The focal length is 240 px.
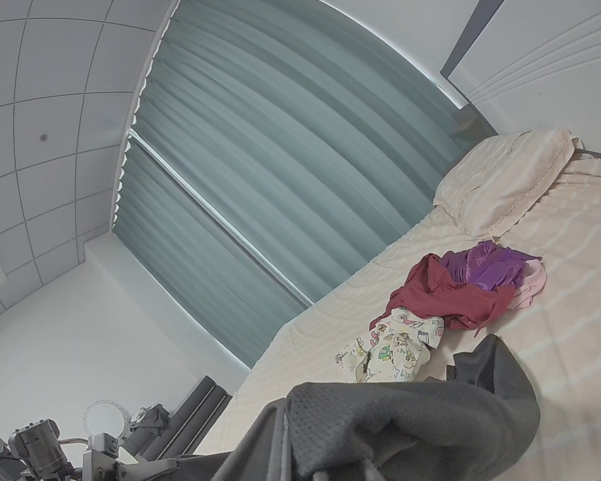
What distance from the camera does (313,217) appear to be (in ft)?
5.90

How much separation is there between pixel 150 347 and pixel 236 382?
3.949ft

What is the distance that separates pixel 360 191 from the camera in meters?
1.61

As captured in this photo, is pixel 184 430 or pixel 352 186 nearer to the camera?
pixel 352 186

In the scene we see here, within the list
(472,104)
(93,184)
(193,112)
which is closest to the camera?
(472,104)

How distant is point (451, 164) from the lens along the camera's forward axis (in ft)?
4.45

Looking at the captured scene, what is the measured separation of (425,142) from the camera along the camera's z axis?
137.1cm

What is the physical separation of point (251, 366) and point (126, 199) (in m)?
2.67

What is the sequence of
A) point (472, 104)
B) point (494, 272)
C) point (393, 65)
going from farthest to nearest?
point (393, 65) > point (472, 104) > point (494, 272)

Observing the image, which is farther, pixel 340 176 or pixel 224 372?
pixel 224 372

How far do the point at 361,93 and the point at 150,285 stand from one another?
3.12 metres

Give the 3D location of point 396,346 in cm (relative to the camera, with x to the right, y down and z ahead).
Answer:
(20.1, 21.1, 44.0)

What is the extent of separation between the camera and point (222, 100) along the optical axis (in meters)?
1.70

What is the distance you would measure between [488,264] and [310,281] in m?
1.65

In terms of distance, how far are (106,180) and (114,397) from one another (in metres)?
2.51

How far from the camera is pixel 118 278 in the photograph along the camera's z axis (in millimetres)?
2570

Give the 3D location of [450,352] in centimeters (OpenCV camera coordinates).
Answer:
(31.0, 21.6, 40.7)

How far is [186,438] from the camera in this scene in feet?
5.88

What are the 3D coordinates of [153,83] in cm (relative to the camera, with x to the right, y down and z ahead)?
(-133.0, -151.6, 182.9)

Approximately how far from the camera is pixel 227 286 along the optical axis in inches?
95.08

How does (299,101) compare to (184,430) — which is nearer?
(299,101)

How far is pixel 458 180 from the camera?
88.7cm

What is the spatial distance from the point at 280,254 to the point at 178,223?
1.19m
